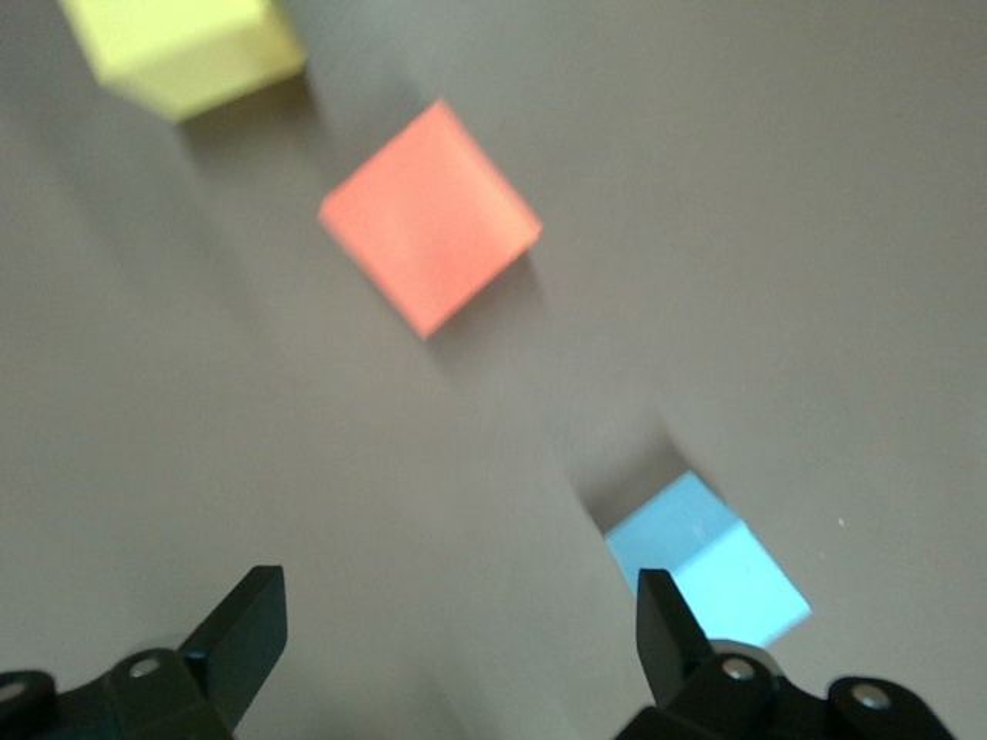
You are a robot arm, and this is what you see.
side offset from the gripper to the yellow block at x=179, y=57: left: 11 centimetres
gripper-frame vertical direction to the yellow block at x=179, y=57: up
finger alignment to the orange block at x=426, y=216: left: 2 centimetres, up: 12 centimetres
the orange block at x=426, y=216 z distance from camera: 22 centimetres
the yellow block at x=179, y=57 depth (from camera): 22 centimetres
